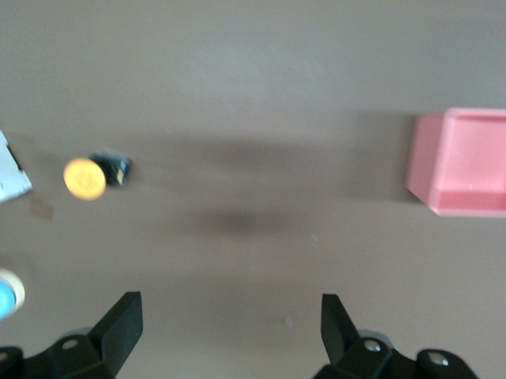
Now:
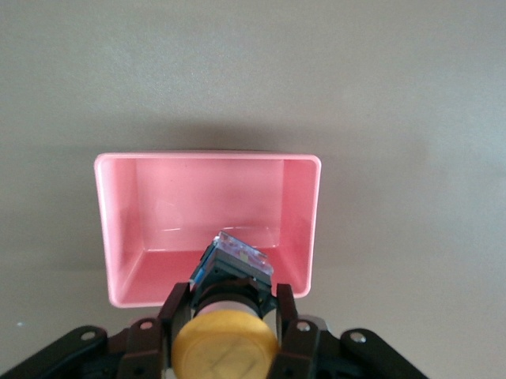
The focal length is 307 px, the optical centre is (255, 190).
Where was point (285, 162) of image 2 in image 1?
out of view
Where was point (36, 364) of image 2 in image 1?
on the gripper
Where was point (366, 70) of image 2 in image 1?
out of view
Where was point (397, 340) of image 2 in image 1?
out of view
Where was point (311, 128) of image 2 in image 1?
out of view
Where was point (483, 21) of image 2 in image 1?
out of view
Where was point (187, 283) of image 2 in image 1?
on the gripper
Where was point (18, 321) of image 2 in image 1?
[314, 234]
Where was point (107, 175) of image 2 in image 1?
[447, 122]
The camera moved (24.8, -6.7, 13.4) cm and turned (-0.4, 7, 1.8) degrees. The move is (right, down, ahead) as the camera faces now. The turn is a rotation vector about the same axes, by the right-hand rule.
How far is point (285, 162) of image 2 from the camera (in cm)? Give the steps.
Match in image 1: out of view, so can't triangulate
Estimated depth ≈ 27.2 cm
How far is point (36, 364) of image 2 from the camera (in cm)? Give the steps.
Match in image 1: it moves with the camera, so can't triangulate
Estimated depth ≈ 9.5 cm
